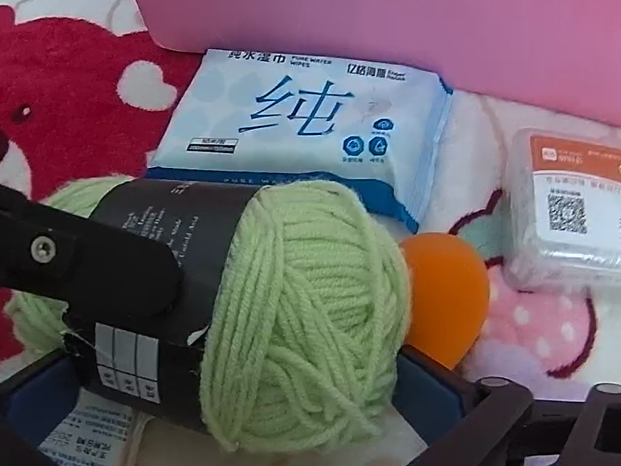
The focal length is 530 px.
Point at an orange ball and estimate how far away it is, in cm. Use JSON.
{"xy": [449, 290], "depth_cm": 16.1}
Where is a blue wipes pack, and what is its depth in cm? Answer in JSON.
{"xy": [303, 119], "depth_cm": 22.1}
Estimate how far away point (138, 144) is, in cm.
25.6
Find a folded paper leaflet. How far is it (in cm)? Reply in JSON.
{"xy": [97, 447], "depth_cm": 15.9}
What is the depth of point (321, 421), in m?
0.127
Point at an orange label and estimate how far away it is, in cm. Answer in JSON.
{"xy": [618, 166], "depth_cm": 16.9}
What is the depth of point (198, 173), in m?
0.225
